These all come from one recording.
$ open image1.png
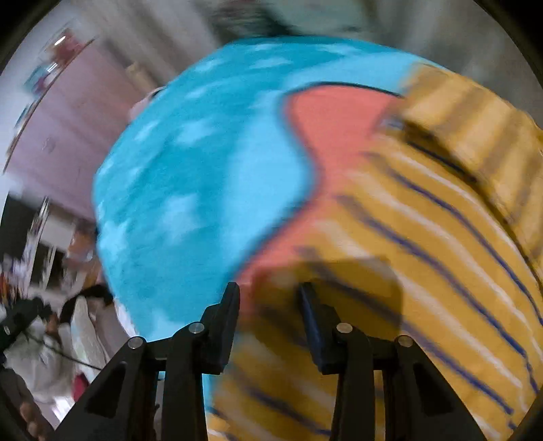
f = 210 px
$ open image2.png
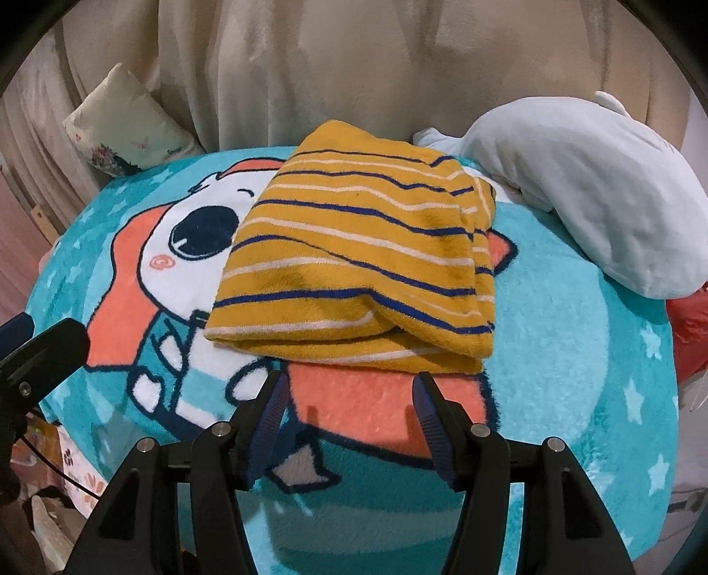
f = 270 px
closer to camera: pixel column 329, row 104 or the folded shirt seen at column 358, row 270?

The folded shirt seen at column 358, row 270 is closer to the camera.

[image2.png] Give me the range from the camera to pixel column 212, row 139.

The camera is 42.9cm from pixel column 212, row 139.

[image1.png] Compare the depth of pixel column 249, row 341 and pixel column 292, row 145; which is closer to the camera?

Pixel column 249, row 341, by the look of it.

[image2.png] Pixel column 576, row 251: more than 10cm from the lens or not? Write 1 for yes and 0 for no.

1

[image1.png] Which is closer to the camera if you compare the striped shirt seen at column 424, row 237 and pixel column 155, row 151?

The striped shirt seen at column 424, row 237 is in front.

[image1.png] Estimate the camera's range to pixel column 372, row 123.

Around 13.2cm.

